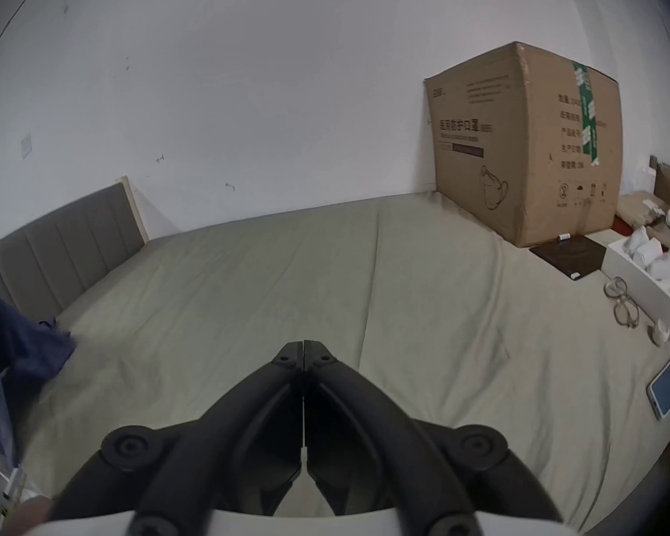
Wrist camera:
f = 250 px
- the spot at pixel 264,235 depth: 85 cm.
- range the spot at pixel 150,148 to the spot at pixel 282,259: 94 cm.
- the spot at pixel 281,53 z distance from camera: 74 cm.
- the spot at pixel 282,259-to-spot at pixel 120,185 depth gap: 22 cm.
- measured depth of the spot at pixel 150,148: 87 cm.
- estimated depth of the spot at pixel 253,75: 77 cm.
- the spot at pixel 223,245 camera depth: 82 cm.
